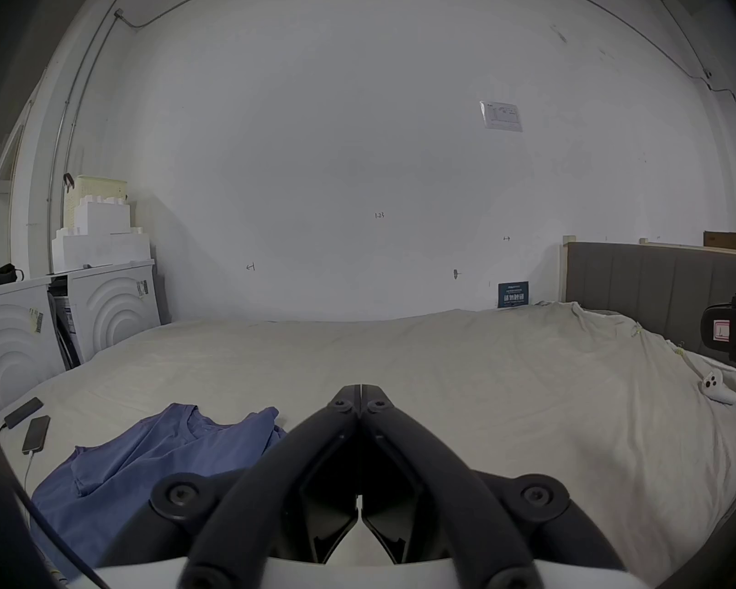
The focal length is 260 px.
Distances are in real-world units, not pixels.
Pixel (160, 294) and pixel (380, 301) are one hundred thirty-one centimetres apart.
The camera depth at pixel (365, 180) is one hundred eight centimetres.
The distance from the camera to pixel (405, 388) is fifty-six centimetres.
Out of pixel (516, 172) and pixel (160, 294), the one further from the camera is pixel (160, 294).
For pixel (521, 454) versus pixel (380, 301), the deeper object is pixel (380, 301).
